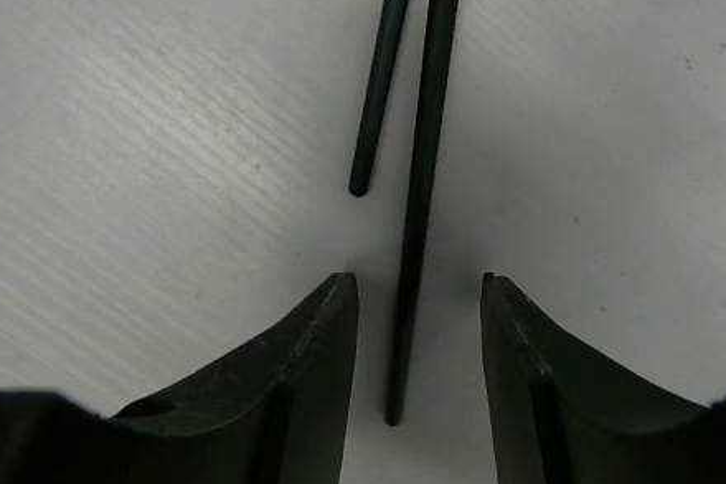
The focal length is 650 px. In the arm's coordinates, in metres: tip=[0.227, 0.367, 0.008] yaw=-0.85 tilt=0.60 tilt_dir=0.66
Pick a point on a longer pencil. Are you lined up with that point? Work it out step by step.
Longer pencil: pixel (431, 134)
Going straight down, the gripper lands at: (416, 287)
Offset right in the image ≈ 0.003 m
Offset up in the image ≈ 0.036 m
Image right, in the arm's axes = (cos(yaw), sin(yaw)) = (cos(-0.85), sin(-0.85)) = (0.660, -0.751)
Image up, in the arm's axes = (-sin(yaw), cos(yaw)) = (0.751, 0.660)
Move = offset right · image right + offset up · image up = 0.003 · (0.660, -0.751) + 0.036 · (0.751, 0.660) = (0.029, 0.022) m
New position = tip + move = (0.227, 0.367) + (0.029, 0.022) = (0.256, 0.389) m
Length of the move = √(0.029² + 0.022²) = 0.036 m
Lined up (within 0.02 m)? 0.036 ≥ 0.02, so no
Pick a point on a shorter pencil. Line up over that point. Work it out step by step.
Shorter pencil: pixel (390, 18)
Going straight down, the gripper lands at: (416, 287)
Offset right in the image ≈ -0.005 m
Offset up in the image ≈ 0.060 m
Image right, in the arm's axes = (cos(yaw), sin(yaw)) = (cos(-0.85), sin(-0.85)) = (0.660, -0.751)
Image up, in the arm's axes = (-sin(yaw), cos(yaw)) = (0.751, 0.660)
Move = offset right · image right + offset up · image up = -0.005 · (0.660, -0.751) + 0.060 · (0.751, 0.660) = (0.042, 0.043) m
New position = tip + move = (0.227, 0.367) + (0.042, 0.043) = (0.269, 0.410) m
Length of the move = √(0.042² + 0.043²) = 0.060 m
Lined up before moving (within 0.02 m)? 0.060 ≥ 0.02, so no
